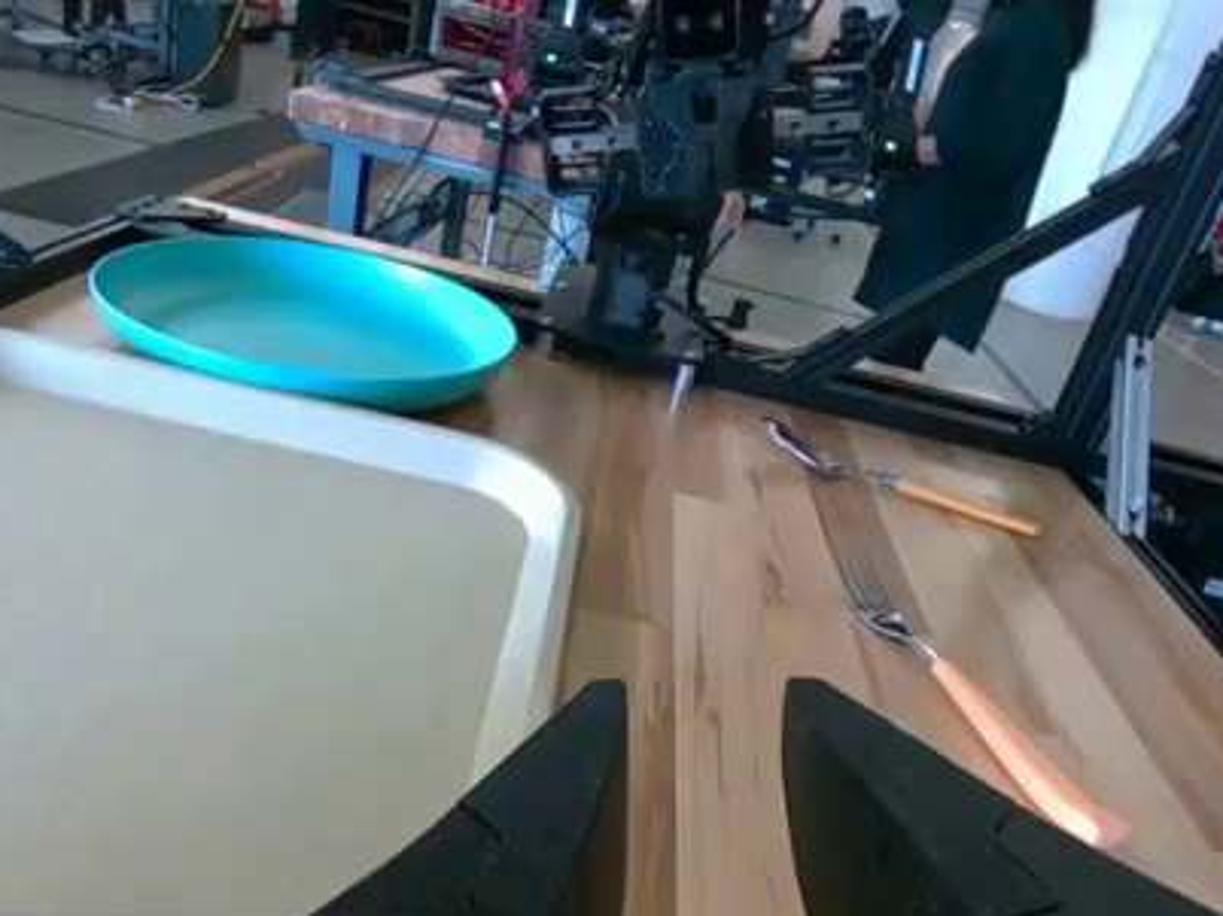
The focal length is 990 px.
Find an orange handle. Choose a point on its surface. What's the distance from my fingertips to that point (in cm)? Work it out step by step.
Where the fingertips would meet: pixel (719, 729), depth ~ 11.0 cm
Orange handle: pixel (996, 728), depth ~ 41.9 cm
Forward = object depth - fingertip depth = 41.9 - 11.0 = 30.9 cm
Right of the fingertips ~ 14.7 cm
Down from the fingertips ~ 5.4 cm
Total distance = sqrt(forward**2 + right**2 + down**2) = sqrt(30.9**2 + 14.7**2 + 5.4**2) = 34.6 cm
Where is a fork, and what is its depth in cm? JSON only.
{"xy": [1035, 777], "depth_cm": 39.4}
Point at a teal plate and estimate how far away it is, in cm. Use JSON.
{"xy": [320, 321], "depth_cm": 66.4}
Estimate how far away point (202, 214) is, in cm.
78.3
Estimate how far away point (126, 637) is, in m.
0.35
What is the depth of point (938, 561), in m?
0.57
